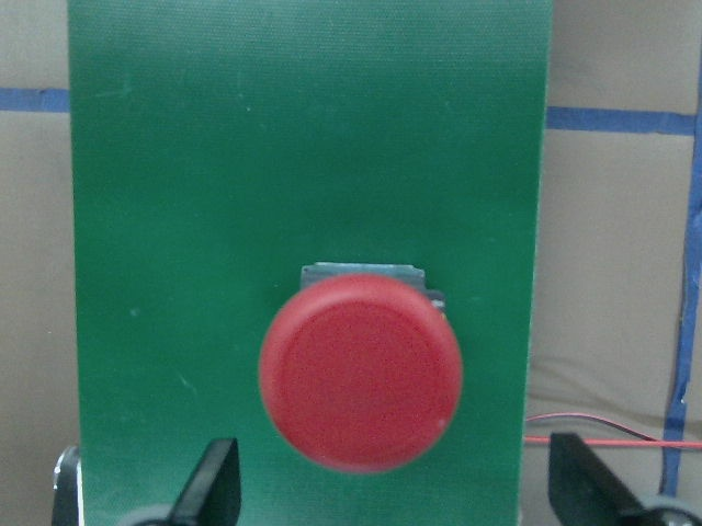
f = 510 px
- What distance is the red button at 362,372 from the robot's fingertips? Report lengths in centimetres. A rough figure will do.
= 4
